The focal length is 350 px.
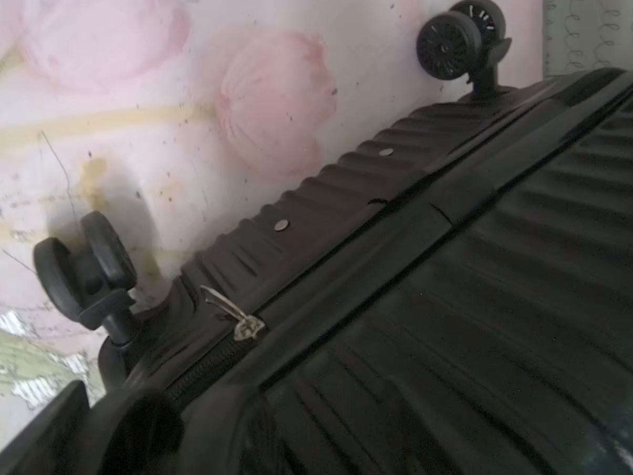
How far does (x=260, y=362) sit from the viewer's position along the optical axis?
0.16 meters

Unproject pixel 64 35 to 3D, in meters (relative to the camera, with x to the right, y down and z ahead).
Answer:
(-0.150, -0.113, 0.175)

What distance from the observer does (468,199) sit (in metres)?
0.21

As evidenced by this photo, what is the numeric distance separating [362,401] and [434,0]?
337 millimetres

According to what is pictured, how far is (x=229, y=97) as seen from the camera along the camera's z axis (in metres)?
0.25

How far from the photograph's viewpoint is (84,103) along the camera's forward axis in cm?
19.2

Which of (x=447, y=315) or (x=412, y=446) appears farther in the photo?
(x=447, y=315)

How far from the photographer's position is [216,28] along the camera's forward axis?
0.23m

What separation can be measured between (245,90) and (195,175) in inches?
2.82

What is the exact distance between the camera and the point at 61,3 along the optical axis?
17.0cm

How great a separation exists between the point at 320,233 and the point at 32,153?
0.610ft

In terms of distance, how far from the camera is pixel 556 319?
0.518 ft

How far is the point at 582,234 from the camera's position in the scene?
0.605ft

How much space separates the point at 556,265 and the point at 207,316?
0.16 meters

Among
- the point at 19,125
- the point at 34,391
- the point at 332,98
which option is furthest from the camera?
the point at 332,98

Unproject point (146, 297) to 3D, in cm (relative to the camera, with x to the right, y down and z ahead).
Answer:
(-13.0, 4.3, 25.4)

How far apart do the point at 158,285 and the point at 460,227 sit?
8.00 inches

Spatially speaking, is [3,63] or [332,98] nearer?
[3,63]

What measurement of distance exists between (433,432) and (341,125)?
0.27m

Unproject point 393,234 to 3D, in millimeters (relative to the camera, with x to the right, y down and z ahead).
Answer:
(38, -3, 200)

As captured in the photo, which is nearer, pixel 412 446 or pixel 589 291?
pixel 412 446

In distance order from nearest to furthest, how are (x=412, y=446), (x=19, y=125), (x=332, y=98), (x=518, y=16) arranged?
(x=412, y=446) < (x=19, y=125) < (x=332, y=98) < (x=518, y=16)

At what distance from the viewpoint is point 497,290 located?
17.1cm
